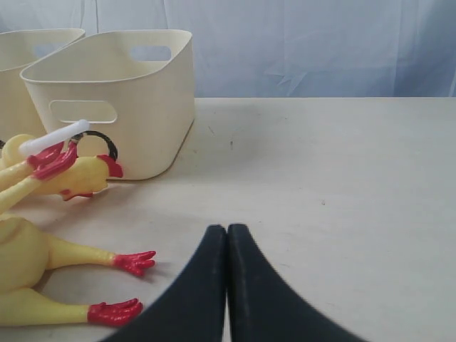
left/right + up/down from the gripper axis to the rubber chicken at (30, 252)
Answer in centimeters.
Left by 16.8 centimeters / down by 11.3 centimeters.
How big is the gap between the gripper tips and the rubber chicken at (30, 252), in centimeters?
About 25.8 centimeters.
